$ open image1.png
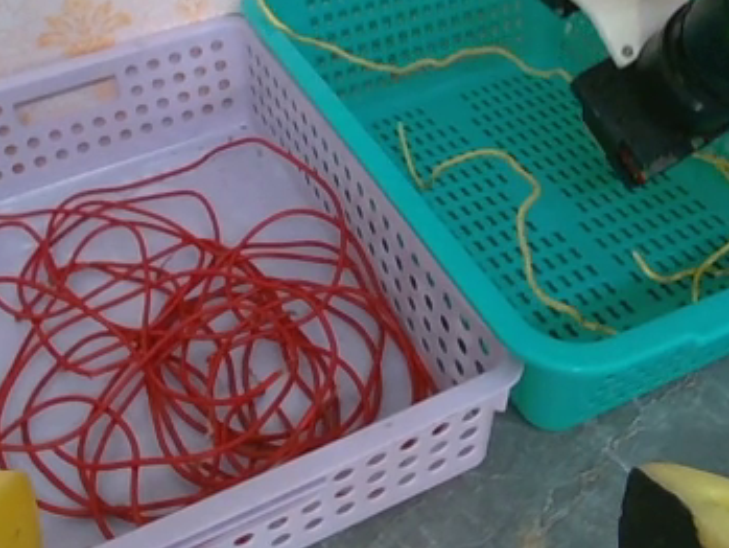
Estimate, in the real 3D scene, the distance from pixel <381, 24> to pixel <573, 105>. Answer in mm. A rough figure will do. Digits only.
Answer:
147
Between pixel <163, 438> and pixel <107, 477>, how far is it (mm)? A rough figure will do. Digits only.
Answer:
31
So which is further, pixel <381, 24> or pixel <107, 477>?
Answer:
pixel <381, 24>
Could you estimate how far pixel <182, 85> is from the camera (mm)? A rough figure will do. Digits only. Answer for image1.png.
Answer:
542
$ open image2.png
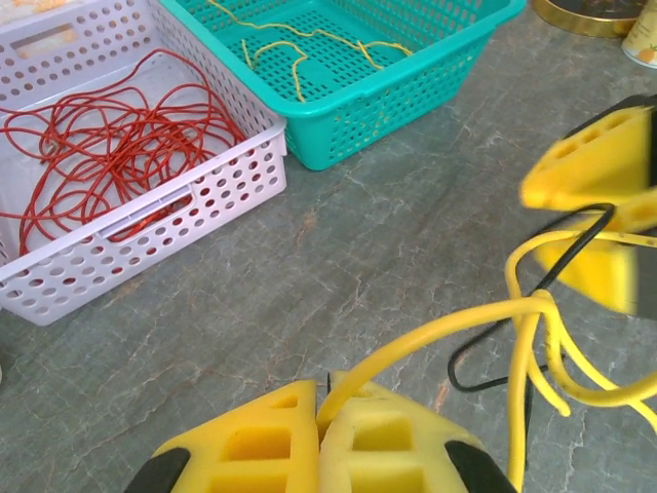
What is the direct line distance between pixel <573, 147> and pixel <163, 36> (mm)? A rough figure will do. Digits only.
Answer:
472
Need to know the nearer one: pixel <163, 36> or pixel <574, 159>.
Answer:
pixel <574, 159>
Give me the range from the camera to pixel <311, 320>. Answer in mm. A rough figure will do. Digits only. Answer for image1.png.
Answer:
450
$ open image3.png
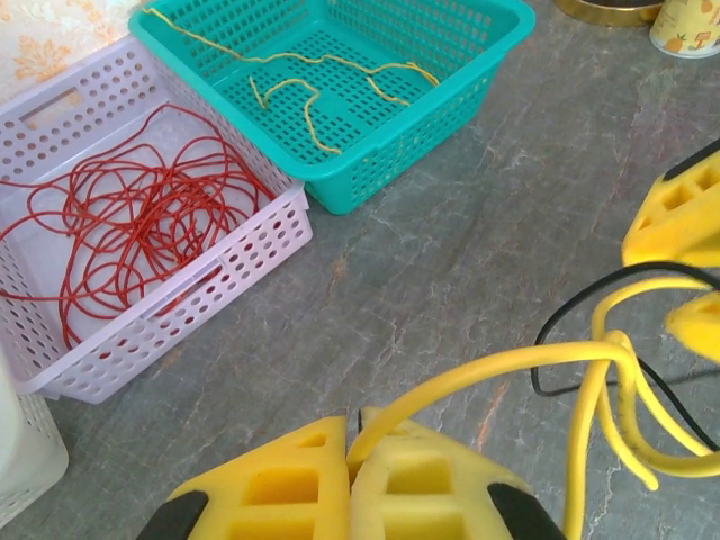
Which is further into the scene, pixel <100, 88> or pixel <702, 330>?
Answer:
pixel <100, 88>
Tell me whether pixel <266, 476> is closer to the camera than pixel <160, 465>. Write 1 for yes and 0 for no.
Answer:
1
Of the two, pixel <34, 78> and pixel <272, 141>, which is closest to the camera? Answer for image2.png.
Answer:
pixel <272, 141>
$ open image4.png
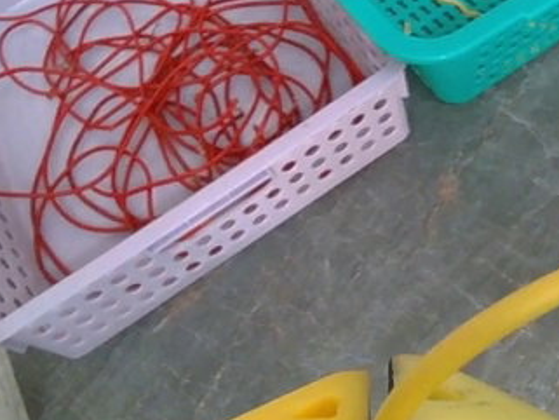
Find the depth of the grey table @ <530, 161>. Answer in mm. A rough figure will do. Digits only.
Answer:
378
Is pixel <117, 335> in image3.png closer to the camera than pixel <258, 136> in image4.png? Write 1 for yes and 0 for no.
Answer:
1
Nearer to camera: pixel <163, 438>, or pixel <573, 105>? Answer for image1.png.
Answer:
pixel <163, 438>
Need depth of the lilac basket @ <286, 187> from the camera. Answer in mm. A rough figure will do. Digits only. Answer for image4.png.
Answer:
380
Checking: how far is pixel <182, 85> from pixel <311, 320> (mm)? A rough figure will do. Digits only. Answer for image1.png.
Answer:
201
